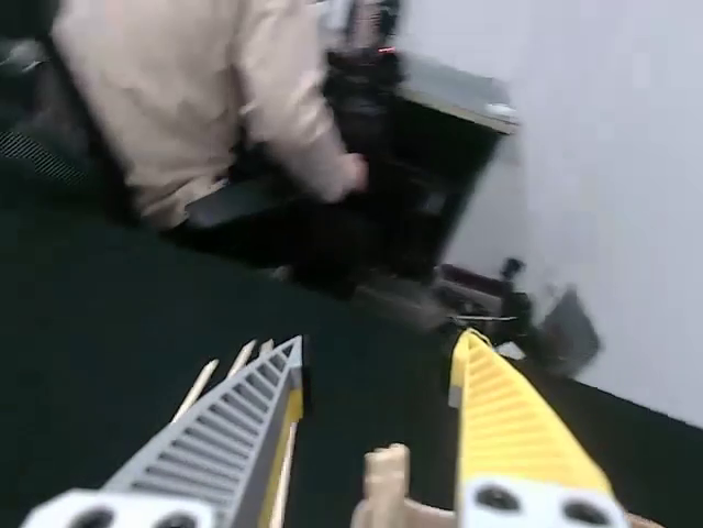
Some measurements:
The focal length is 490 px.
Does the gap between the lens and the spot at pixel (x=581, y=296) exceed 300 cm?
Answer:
nope
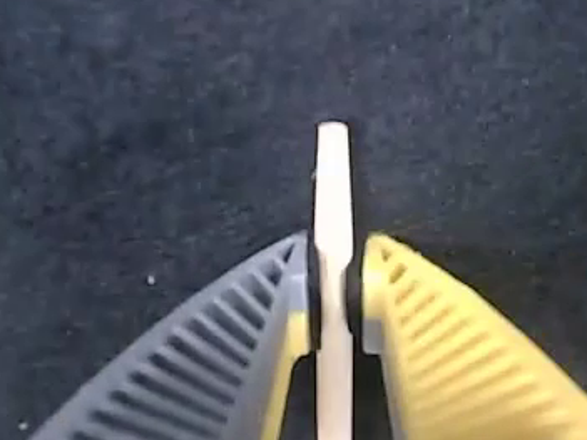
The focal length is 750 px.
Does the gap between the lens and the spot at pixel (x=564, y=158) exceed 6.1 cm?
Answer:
yep
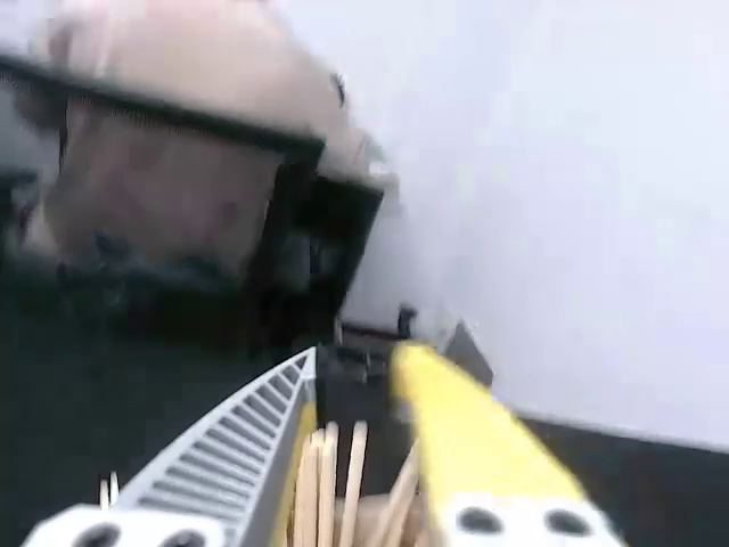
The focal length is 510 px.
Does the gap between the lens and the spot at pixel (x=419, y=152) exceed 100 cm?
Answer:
yep
